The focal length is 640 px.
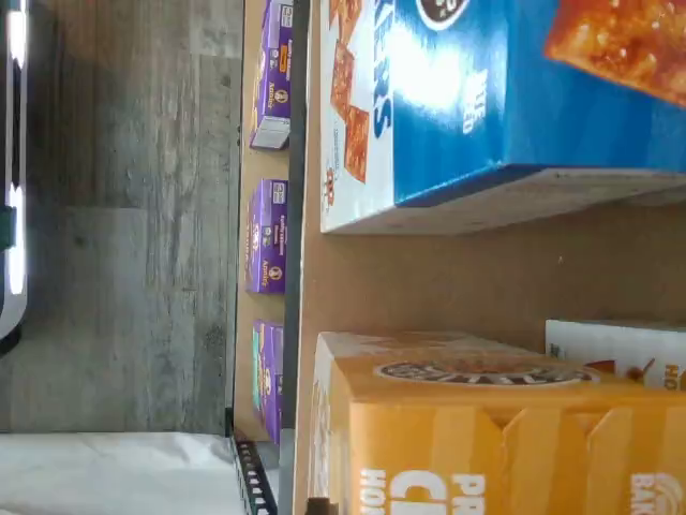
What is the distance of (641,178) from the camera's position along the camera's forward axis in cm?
14.8

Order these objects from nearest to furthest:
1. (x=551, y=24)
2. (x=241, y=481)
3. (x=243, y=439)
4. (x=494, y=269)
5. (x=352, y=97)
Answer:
(x=551, y=24), (x=352, y=97), (x=494, y=269), (x=241, y=481), (x=243, y=439)

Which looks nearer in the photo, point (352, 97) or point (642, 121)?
point (642, 121)

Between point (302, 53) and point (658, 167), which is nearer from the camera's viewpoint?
point (658, 167)

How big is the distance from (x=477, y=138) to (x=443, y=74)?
3.1 cm

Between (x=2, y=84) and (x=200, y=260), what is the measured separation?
0.422 meters

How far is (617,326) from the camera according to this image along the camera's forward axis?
0.297 m

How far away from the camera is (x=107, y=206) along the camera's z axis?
100.2cm

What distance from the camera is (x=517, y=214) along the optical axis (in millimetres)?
232

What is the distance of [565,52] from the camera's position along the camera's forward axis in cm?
12.9

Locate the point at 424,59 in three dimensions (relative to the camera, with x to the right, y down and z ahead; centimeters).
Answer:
(2.0, -5.8, 18.0)

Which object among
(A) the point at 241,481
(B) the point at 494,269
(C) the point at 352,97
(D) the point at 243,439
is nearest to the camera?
(C) the point at 352,97

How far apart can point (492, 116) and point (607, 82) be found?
23 millimetres

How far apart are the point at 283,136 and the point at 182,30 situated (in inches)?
11.54

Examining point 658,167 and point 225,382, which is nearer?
point 658,167

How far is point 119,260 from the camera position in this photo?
39.51 inches

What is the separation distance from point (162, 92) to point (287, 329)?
2.482 ft

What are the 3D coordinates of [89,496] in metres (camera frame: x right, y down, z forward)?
(-0.378, 0.326, 0.936)

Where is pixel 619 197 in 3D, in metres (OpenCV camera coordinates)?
(0.078, -0.021, 0.190)

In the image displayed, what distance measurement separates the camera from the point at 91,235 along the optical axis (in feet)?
3.264

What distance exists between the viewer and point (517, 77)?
0.130 m

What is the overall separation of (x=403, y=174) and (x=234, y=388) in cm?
83.3

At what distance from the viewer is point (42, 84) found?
38.82 inches
